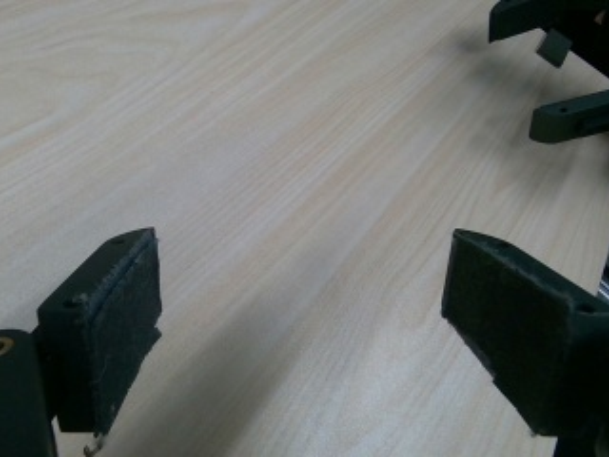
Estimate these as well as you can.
| distance camera to point column 244, row 320 | 143 mm |
| distance camera to point column 358, row 94 | 230 mm |
| depth at point column 476, row 362 | 170 mm |
| point column 396, row 343 → point column 330, row 185 length | 73 mm |
